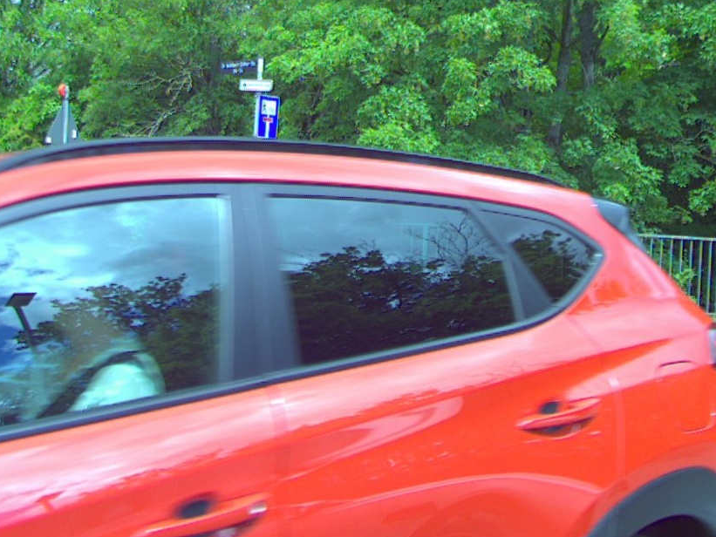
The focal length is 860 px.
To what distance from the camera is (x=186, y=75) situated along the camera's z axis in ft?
76.8

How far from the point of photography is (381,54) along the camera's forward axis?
51.5 ft

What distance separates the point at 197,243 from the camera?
5.52 feet

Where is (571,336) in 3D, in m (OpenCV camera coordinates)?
(0.53, 0.16, 2.36)

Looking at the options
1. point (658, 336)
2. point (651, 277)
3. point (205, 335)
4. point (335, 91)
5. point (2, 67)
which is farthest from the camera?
point (2, 67)

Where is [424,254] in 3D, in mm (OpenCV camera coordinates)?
(156, -34, 2212)

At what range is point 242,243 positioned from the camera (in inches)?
72.1

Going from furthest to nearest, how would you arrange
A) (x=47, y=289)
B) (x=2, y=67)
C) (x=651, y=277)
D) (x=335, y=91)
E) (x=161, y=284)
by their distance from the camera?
(x=2, y=67), (x=335, y=91), (x=651, y=277), (x=47, y=289), (x=161, y=284)

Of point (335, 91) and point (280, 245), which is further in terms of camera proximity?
point (335, 91)

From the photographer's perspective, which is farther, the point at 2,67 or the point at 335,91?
the point at 2,67

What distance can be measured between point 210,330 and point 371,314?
94 centimetres

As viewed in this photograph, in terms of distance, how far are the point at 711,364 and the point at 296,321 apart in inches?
46.3

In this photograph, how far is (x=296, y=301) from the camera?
2.12 meters

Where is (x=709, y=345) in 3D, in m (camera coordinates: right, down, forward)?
(0.96, 0.20, 2.67)

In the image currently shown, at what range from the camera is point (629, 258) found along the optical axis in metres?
2.62

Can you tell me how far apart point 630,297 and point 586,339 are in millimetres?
282

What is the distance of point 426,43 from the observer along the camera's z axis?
1423cm

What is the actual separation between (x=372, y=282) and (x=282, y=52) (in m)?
13.3

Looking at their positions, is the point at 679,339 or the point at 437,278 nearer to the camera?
the point at 437,278

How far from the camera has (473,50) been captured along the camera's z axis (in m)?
13.4

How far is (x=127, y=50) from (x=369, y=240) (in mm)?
22290

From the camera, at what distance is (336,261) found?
7.59 ft

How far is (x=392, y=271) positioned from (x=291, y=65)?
12.9 meters
